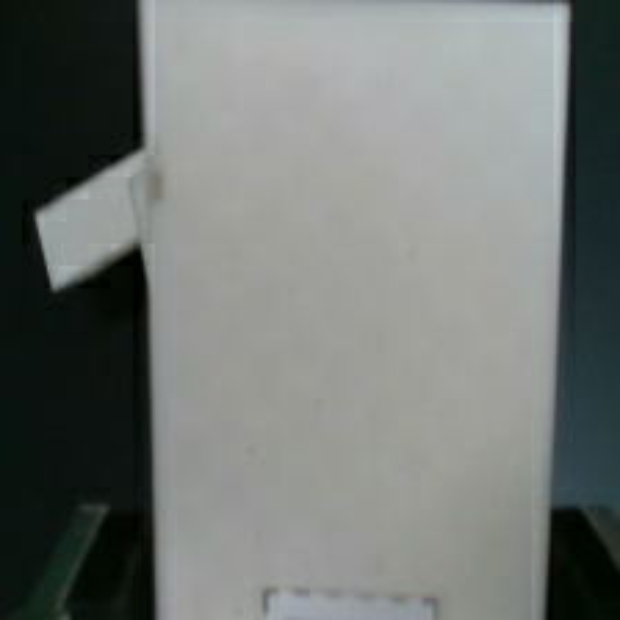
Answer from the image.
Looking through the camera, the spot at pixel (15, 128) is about 23 cm away.
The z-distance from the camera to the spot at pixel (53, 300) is 23 cm.
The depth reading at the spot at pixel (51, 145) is 23 cm.
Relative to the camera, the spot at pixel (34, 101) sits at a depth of 23 cm.
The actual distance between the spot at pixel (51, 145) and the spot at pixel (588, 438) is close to 30 cm.
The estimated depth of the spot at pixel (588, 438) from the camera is 24 cm.
